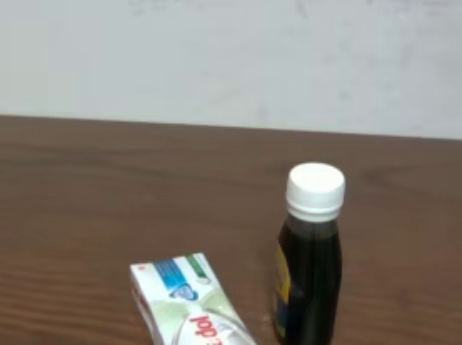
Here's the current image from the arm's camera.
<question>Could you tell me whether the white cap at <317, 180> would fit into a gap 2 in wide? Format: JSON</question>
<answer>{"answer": true}</answer>
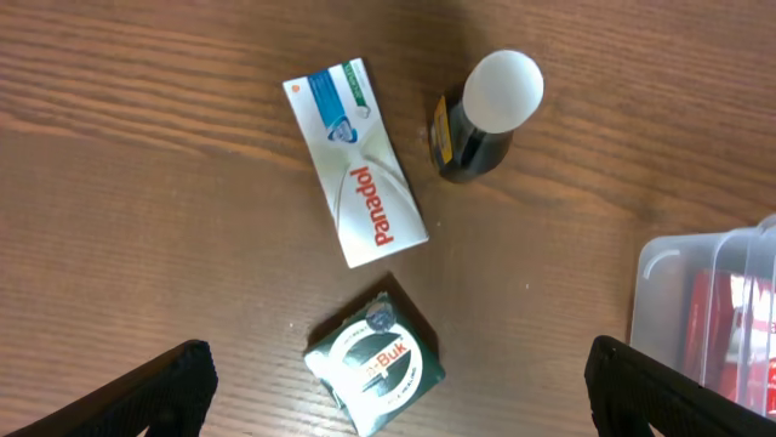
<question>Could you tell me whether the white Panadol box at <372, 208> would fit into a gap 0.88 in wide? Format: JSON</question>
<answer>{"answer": false}</answer>
